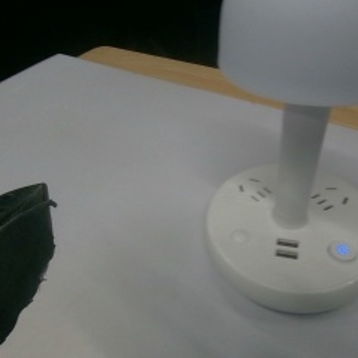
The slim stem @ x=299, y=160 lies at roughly 18.3 centimeters from the camera.
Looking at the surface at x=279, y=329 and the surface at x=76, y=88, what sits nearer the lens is the surface at x=279, y=329.
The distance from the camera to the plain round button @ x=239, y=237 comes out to 21.9 centimeters.
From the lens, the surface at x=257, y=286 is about 19.7 centimeters away.
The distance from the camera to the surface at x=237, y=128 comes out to 36.1 centimeters.
